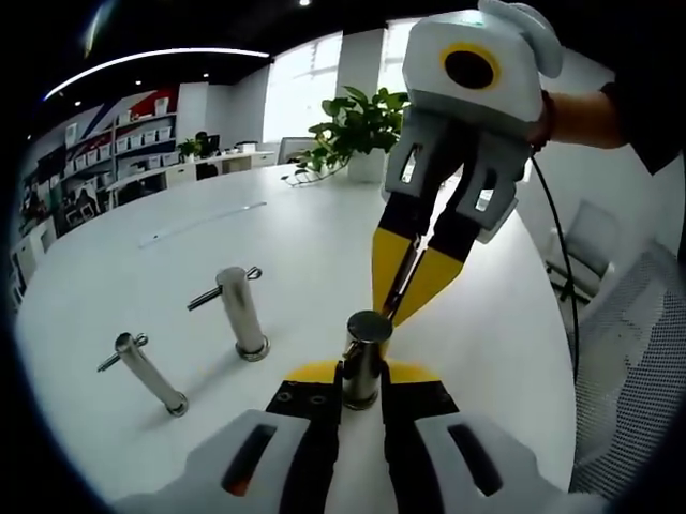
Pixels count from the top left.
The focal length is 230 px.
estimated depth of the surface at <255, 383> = 4.8 inches
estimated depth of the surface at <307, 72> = 101.0 inches
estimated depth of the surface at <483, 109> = 3.3 inches
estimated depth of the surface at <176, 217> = 14.5 inches
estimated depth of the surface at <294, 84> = 109.0 inches
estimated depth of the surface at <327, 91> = 99.9 inches
